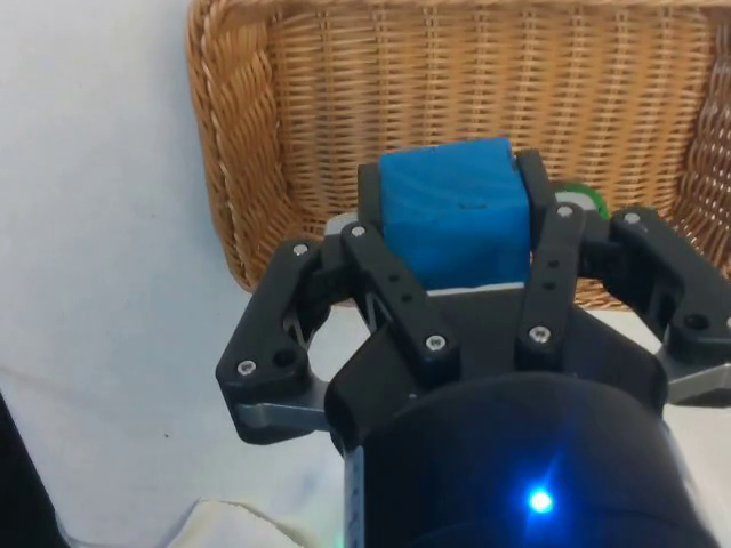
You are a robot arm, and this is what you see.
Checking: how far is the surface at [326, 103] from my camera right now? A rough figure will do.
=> 38 cm
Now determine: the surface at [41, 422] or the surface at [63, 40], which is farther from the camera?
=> the surface at [41, 422]
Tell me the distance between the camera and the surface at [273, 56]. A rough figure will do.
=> 37 cm
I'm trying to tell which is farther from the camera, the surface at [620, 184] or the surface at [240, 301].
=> the surface at [240, 301]
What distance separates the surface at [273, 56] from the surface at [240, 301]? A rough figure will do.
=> 19 cm
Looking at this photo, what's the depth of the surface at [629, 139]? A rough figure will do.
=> 40 cm
